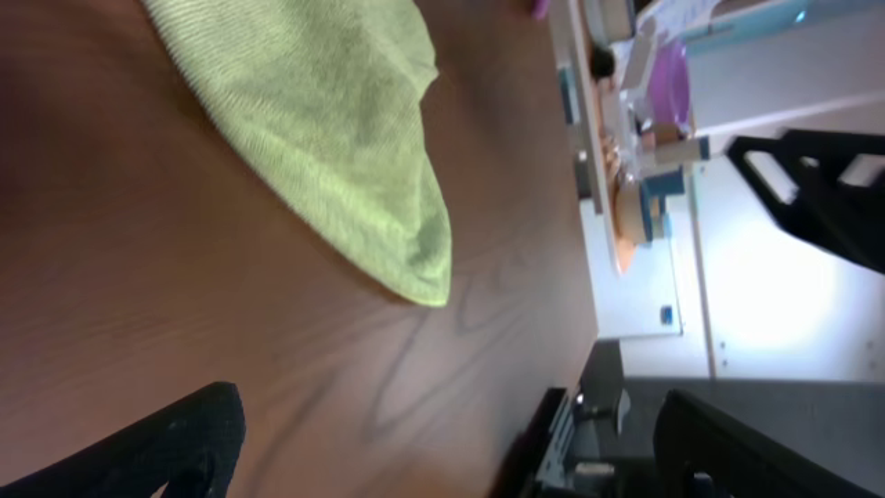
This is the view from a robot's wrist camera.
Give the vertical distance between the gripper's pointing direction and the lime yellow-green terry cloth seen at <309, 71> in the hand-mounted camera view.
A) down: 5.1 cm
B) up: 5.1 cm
B)
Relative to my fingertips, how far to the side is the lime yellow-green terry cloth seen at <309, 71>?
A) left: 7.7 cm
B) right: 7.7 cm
A)
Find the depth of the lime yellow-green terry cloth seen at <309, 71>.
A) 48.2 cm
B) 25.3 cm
B)
